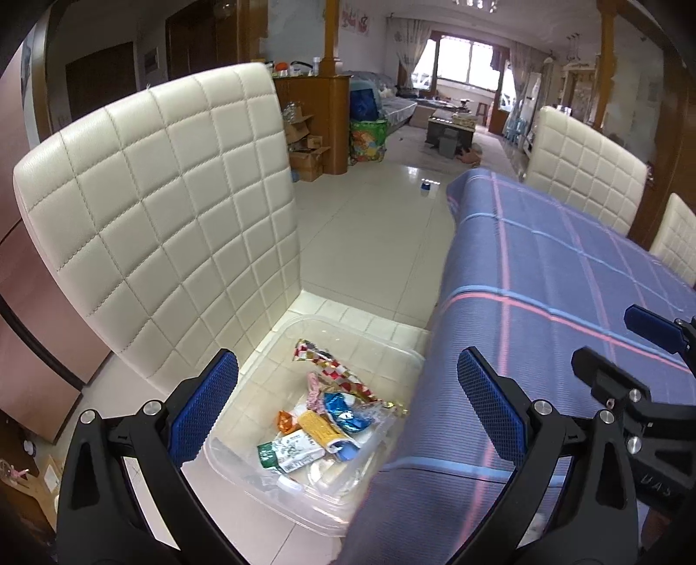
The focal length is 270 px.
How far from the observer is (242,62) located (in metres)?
1.64

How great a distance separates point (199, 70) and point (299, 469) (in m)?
3.02

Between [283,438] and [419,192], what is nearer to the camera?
[283,438]

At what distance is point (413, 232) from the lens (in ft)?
5.44

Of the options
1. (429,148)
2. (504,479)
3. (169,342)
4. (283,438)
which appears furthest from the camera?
(429,148)

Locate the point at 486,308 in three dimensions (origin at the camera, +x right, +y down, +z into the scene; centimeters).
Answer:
(13.1, 2.8, 22.6)

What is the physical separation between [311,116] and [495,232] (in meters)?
2.08

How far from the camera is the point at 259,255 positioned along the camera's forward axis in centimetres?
44.5

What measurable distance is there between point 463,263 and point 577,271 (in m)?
0.18

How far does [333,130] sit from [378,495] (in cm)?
226.4

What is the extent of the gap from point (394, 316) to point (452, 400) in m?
1.03

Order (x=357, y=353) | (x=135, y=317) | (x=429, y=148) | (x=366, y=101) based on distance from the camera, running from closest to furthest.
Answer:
(x=135, y=317)
(x=357, y=353)
(x=366, y=101)
(x=429, y=148)

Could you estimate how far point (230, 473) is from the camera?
32.4cm

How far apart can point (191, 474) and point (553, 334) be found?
1062 millimetres

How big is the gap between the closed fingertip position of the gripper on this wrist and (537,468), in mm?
102

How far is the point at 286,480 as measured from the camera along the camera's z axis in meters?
0.33

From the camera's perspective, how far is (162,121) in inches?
8.47

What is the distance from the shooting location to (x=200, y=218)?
0.31 meters

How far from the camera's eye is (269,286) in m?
0.51

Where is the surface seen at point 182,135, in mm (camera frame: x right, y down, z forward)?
(-198, -173, 245)

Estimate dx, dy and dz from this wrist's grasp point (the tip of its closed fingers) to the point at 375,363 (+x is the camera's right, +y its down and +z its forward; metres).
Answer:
(0.057, 0.135, 0.389)

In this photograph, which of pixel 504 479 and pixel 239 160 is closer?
pixel 504 479

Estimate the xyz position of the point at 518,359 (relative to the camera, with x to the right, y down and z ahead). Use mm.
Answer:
(145, 68, 186)

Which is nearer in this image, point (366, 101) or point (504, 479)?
point (504, 479)

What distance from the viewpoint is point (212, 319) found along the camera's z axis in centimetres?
38.2

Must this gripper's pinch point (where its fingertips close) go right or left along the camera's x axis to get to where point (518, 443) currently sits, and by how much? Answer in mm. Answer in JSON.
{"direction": "right", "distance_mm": 51}

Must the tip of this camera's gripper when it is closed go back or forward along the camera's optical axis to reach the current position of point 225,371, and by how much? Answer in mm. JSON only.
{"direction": "back", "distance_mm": 34}
